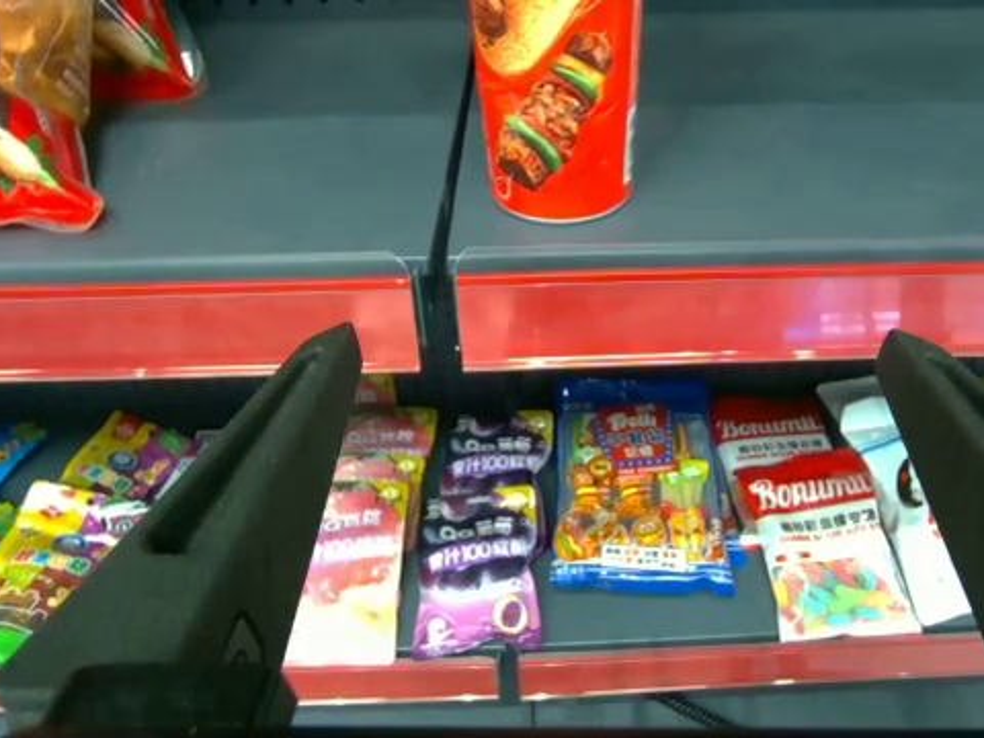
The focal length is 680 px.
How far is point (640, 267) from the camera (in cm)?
27.2
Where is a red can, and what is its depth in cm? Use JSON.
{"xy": [554, 44], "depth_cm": 24.0}
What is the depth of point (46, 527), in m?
0.646
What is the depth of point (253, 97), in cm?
38.8
